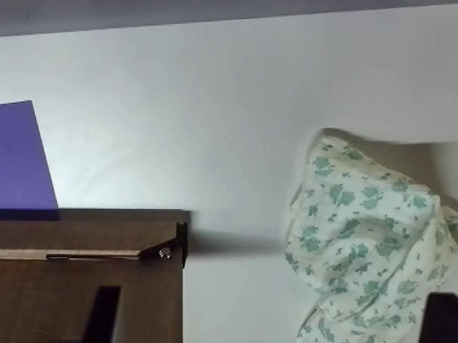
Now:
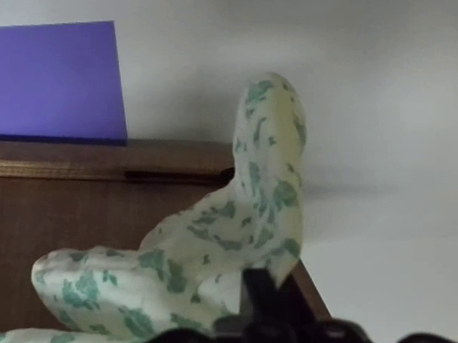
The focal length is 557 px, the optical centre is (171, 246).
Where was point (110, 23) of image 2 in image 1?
[29, 103]
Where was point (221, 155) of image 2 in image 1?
[145, 230]
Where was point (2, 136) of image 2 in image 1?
out of view
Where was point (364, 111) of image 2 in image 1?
[302, 173]
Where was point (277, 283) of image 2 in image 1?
on the gripper
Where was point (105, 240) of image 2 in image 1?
out of view
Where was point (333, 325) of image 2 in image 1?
on the gripper
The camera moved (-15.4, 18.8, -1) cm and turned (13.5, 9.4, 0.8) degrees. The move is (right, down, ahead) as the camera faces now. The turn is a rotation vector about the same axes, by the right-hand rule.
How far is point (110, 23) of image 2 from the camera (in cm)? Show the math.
Same point in image 1: (29, 103)
Lens distortion: small
Corrected for the turn = (29, 103) rotated by (-13.5, -9.4, -0.8) degrees = (-69, 236)
Shift in y = 236 − 23 = 213 px
Pixels from centre = 236 − 246 = -10 px
Depth = (focal length × move down − pixels from centre × move ahead) / shift = (557 × 18.8 − (-10) × (-1)) / 213 = (10471.6 − 10) / 213 = 10461.6 / 213 = 49.1 cm
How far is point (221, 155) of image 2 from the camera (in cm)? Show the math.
Same point in image 1: (145, 230)
Lens distortion: small
Corrected for the turn = (145, 230) rotated by (-13.5, -9.4, -0.8) degrees = (51, 365)
Shift in y = 365 − 155 = 210 px
Pixels from centre = 365 − 246 = 119 px
Depth = (focal length × move down − pixels from centre × move ahead) / shift = (557 × 18.8 − 119 × (-1)) / 210 = (10471.6 − (-119)) / 210 = 10590.6 / 210 = 50.4 cm
